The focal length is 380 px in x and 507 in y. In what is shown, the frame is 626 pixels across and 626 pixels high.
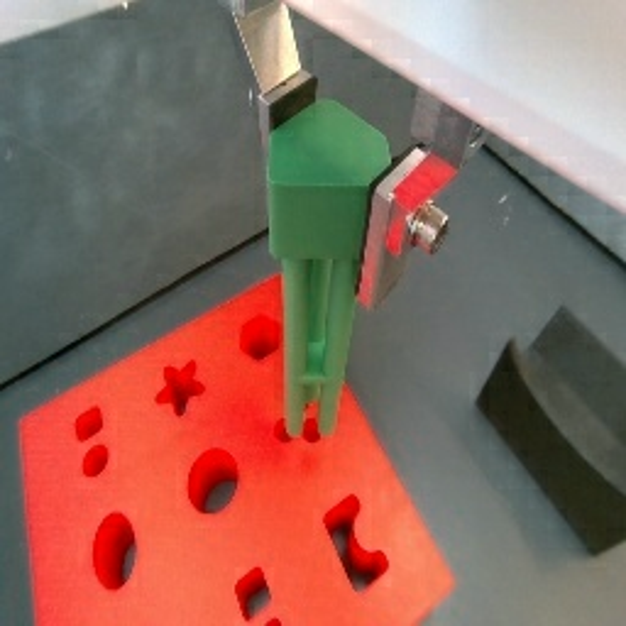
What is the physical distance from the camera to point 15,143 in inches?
13.48

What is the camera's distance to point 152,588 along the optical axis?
0.766 ft

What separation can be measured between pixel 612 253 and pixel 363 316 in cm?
29.4

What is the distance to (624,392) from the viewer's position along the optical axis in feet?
1.031

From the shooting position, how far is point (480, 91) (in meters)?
0.066

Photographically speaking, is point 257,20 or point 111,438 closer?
point 257,20

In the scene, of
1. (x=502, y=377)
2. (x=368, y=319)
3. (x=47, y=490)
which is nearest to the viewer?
(x=47, y=490)

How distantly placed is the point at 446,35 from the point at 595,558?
338mm

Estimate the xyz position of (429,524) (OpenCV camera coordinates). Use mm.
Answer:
(96, 122, 296)

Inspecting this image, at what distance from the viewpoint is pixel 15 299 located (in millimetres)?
351

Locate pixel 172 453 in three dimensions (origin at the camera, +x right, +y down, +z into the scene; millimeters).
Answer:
(-95, 74, 273)

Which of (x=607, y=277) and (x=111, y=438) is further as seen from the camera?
(x=607, y=277)

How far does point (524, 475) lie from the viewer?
0.313m

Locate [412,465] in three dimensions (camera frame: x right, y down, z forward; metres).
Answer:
(0.089, 0.094, 0.318)

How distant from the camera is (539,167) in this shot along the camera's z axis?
0.475 metres

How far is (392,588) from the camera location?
23.2 centimetres

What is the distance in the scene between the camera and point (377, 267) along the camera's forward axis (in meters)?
0.129

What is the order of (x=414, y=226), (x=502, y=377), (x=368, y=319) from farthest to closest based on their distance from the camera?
(x=368, y=319)
(x=502, y=377)
(x=414, y=226)

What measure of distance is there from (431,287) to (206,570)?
29.7 cm

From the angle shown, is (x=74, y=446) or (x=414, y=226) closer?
(x=414, y=226)

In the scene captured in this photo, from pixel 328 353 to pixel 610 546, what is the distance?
24.6 cm

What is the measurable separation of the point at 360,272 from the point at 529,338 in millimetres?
309

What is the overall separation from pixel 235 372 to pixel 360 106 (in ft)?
1.098
